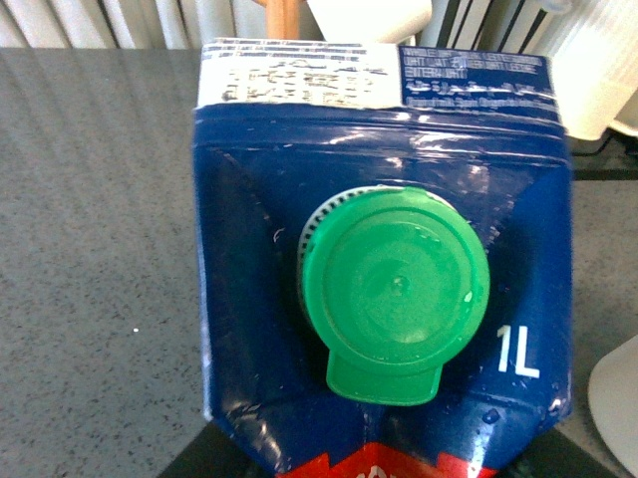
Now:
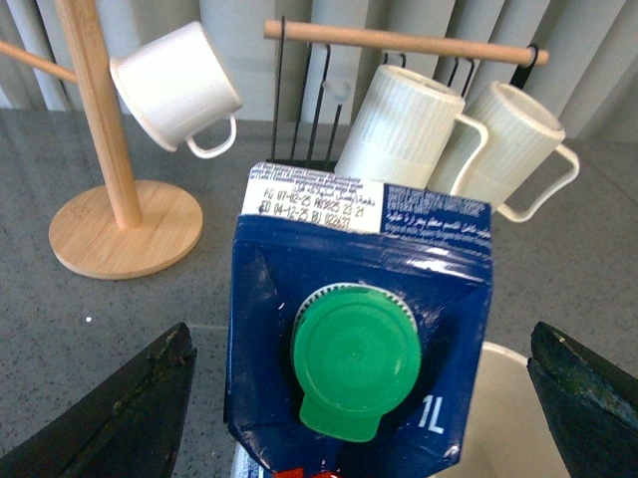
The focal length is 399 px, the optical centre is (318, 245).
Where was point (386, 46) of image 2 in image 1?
out of view
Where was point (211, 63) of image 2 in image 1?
out of view
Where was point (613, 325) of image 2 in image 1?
out of view
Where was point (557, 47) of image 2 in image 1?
out of view
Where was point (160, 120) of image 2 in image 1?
hidden
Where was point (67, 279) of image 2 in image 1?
hidden
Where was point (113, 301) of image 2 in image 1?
hidden
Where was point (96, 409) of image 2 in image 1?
on the gripper
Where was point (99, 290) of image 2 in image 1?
hidden
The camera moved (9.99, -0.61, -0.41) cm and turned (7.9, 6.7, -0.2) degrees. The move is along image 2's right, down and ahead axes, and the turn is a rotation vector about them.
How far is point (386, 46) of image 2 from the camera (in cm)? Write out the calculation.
In image 1: out of view, so can't triangulate
Depth ≈ 32.1 cm
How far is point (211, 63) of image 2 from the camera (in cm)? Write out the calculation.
In image 1: out of view, so can't triangulate
Depth ≈ 26.7 cm
